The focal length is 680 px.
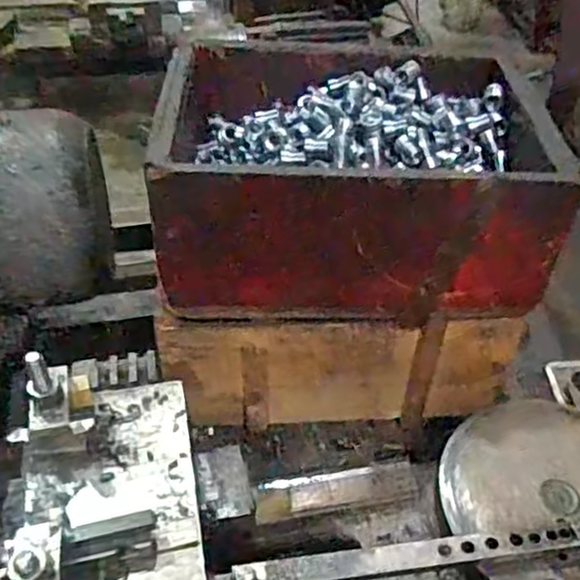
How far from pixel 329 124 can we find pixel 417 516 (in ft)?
1.215

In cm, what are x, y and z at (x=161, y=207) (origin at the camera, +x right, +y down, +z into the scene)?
(-10.3, -6.6, 55.5)

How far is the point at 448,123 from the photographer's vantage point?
660mm

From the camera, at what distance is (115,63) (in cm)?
118.7

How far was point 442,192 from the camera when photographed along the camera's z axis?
0.542m

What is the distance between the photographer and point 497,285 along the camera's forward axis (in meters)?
0.612

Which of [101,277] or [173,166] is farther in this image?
[101,277]

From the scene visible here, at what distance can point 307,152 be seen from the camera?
63.0cm

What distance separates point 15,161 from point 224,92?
0.724ft

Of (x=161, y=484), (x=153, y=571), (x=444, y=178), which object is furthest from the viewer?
(x=444, y=178)

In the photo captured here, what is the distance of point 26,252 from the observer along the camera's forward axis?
640 millimetres

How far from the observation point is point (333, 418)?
736 millimetres

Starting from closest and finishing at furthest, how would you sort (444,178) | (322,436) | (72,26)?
(444,178) < (322,436) < (72,26)

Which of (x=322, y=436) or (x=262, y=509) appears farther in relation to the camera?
(x=322, y=436)

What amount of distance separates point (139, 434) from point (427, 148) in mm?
371

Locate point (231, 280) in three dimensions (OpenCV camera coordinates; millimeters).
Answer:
(-51, -8, 597)

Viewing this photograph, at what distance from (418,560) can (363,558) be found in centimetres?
3.9

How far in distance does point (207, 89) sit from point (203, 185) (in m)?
0.209

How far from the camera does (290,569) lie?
472mm

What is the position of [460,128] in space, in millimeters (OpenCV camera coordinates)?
(165, -156, 655)

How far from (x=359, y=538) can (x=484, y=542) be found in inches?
4.26

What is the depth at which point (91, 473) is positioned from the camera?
1.561 feet
